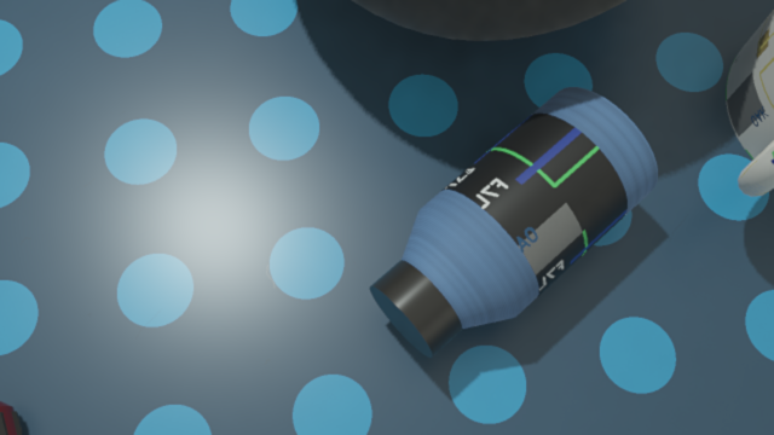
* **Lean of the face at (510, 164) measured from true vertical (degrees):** 60 deg
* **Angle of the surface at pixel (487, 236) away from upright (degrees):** 87 deg
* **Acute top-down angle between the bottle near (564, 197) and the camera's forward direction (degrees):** 44 deg
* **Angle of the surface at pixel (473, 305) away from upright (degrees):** 37 deg
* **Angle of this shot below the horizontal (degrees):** 71 deg
